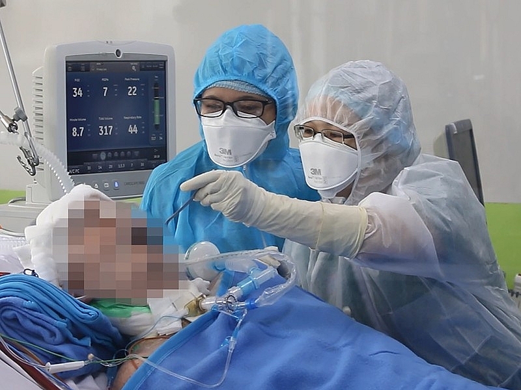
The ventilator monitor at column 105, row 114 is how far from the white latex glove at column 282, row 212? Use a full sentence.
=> The distance from the white latex glove at column 282, row 212 to the ventilator monitor at column 105, row 114 is 67 cm.
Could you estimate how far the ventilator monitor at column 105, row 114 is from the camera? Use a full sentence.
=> The camera depth at the ventilator monitor at column 105, row 114 is 203 cm.
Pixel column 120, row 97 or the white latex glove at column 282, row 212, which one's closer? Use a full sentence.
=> The white latex glove at column 282, row 212 and pixel column 120, row 97 differ in depth, and the closer of them is the white latex glove at column 282, row 212.
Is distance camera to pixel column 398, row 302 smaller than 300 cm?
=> yes
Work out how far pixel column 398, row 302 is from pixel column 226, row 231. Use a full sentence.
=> As the crow flies, pixel column 398, row 302 to pixel column 226, row 231 is 34 cm.
